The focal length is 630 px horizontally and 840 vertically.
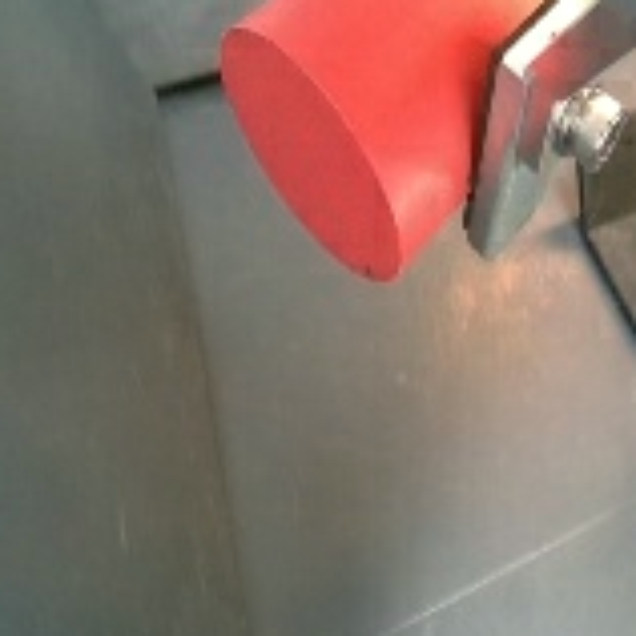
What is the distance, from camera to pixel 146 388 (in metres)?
0.26

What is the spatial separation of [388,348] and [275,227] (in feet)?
0.26

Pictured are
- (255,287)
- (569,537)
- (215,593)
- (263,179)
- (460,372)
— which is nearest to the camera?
(215,593)

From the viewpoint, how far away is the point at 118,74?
34.4cm

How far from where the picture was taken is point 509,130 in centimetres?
11.4

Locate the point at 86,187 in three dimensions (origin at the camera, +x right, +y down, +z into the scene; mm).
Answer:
(-103, -44, 285)

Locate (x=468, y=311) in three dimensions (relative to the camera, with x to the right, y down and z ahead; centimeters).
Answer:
(7.6, -0.2, 31.4)

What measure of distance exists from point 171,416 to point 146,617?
2.54 inches

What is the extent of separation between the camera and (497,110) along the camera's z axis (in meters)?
0.11

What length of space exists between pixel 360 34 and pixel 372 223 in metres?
0.03

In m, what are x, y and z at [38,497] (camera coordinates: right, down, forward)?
(-0.087, 0.042, 0.207)

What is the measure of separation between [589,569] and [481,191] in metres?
0.18

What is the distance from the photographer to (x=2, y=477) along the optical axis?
201 millimetres

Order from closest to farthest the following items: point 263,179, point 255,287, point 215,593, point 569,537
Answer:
1. point 215,593
2. point 569,537
3. point 255,287
4. point 263,179

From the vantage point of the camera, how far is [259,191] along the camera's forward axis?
34.7 centimetres

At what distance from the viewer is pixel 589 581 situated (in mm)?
260

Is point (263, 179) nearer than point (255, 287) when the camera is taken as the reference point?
No

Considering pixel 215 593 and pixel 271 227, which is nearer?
pixel 215 593

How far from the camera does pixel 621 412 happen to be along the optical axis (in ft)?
0.95

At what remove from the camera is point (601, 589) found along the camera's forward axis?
259mm

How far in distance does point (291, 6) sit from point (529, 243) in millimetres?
235

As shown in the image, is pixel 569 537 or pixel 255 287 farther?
pixel 255 287

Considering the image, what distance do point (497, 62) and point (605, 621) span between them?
0.21 m
